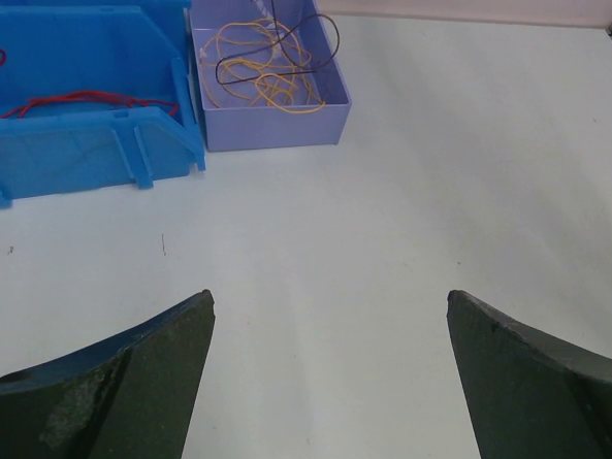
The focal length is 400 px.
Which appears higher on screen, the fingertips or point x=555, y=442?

the fingertips

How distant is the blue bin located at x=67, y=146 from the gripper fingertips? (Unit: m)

0.336 m

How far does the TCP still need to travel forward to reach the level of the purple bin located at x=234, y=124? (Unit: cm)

31.3 cm

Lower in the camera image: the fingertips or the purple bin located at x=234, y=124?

the fingertips

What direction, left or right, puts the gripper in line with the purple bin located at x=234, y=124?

left

